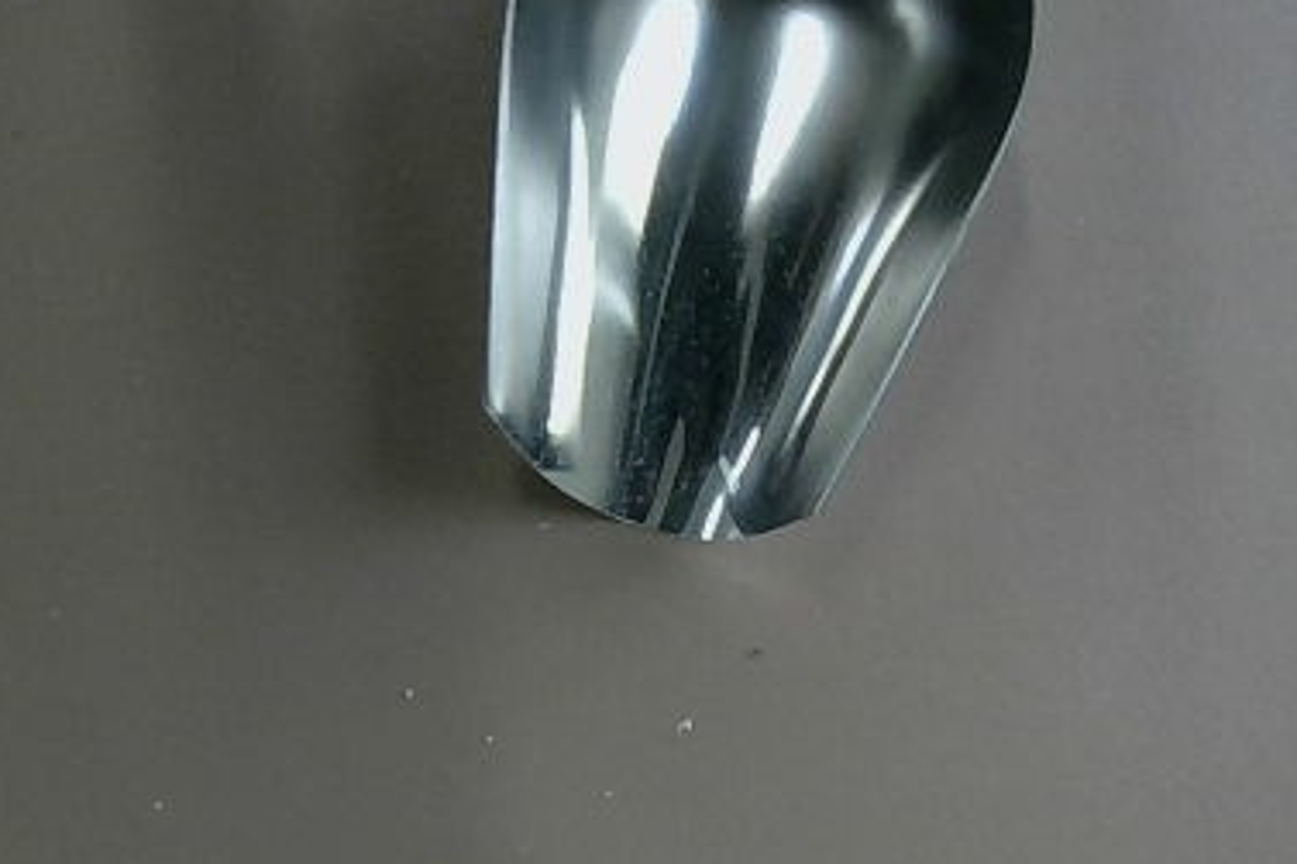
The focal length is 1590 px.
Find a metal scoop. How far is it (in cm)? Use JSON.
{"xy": [755, 129], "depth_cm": 30.7}
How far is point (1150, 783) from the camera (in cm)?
33.4
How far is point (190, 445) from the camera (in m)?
0.322
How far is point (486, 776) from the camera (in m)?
0.325
